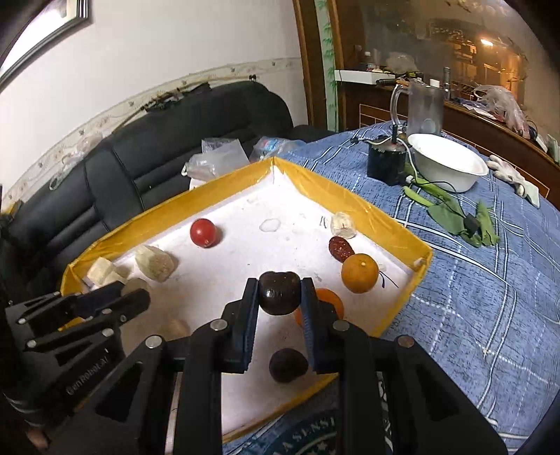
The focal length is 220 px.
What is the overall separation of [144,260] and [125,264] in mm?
63

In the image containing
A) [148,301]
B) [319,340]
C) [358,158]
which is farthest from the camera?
[358,158]

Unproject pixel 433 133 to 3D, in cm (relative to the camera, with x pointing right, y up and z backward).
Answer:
(30.4, 19.0, -30.6)

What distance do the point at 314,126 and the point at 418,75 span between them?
0.739 m

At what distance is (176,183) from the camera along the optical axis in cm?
81.0

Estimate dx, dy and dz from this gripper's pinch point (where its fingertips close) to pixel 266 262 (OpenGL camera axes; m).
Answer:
(-0.011, 0.006, -0.076)

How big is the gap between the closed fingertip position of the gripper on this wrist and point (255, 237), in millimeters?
108

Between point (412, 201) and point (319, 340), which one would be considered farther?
point (412, 201)

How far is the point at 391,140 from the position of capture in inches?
9.98

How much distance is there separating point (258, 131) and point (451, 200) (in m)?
0.969

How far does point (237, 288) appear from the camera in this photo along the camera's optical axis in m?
0.187

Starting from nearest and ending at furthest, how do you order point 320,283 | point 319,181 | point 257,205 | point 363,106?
point 320,283
point 319,181
point 257,205
point 363,106

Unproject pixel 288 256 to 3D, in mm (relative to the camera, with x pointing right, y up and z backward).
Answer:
(11, -24, -208)

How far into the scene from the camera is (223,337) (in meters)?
0.073

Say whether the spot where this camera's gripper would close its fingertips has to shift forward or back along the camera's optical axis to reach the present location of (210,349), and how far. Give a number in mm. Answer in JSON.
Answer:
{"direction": "back", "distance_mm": 65}

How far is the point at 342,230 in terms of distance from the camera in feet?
0.664

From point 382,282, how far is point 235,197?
0.665 ft

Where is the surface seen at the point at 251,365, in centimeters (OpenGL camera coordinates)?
(-1.9, -9.9, -13.5)

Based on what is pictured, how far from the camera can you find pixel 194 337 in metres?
0.070

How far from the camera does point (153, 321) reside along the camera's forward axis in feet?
0.536

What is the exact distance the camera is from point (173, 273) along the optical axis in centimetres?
20.3

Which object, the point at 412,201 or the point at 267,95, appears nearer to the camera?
the point at 412,201

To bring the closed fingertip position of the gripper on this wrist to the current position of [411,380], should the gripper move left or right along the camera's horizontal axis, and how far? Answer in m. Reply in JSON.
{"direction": "right", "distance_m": 0.042}

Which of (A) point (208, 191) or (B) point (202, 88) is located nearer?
(A) point (208, 191)

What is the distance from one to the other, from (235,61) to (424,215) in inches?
50.26

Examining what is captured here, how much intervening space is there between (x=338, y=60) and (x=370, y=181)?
3.162 ft

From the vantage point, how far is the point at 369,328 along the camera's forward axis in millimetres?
144
